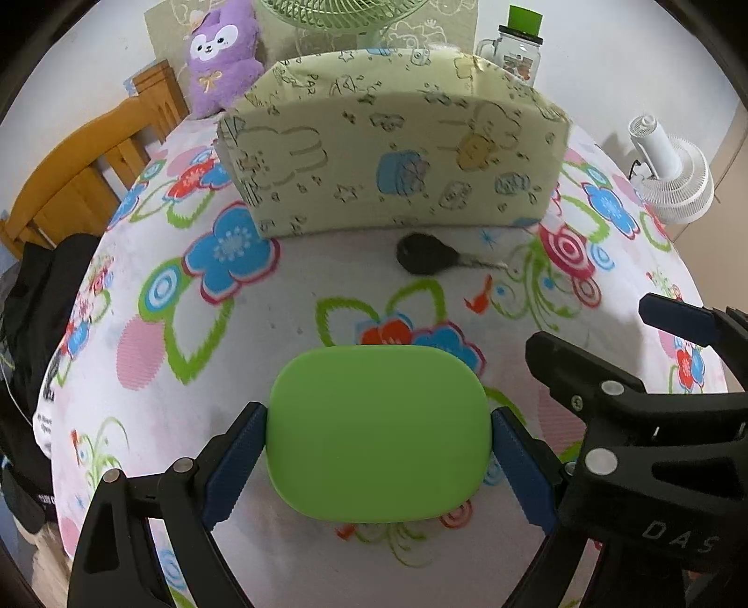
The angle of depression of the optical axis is 61°.
